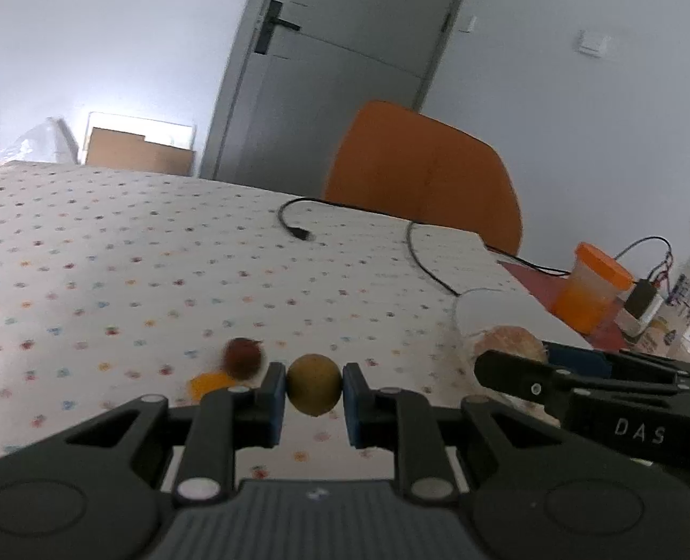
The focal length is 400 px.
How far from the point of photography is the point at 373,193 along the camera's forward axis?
0.723 meters

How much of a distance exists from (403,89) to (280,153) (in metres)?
0.639

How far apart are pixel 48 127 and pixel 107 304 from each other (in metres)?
1.390

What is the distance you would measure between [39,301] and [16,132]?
166.3cm

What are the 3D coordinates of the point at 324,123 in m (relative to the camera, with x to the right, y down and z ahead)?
(-0.085, -0.683, 1.648)

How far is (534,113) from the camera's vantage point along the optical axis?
113.6 cm

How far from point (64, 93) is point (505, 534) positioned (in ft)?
5.949

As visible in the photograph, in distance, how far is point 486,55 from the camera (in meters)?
1.335

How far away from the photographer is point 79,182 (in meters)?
0.358

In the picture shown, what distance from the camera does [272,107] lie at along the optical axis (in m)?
1.534

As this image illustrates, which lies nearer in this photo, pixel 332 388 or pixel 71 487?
pixel 71 487

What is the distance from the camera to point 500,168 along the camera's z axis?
834mm

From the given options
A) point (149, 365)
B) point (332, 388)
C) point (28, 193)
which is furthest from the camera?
point (28, 193)

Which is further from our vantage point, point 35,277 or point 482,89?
point 482,89

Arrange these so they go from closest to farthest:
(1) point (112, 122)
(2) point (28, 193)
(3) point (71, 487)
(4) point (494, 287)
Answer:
(3) point (71, 487), (2) point (28, 193), (4) point (494, 287), (1) point (112, 122)

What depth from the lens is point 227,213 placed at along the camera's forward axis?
412 mm

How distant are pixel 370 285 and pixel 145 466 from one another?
0.325 meters

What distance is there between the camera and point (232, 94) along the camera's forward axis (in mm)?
1450

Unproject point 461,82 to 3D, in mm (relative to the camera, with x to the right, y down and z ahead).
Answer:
(503, -826, 1481)

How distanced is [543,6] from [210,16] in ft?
4.138

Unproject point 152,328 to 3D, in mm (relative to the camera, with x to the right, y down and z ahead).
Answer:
(-123, 31, 234)

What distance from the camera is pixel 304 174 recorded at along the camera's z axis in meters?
1.752

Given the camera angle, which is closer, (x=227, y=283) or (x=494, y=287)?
(x=227, y=283)
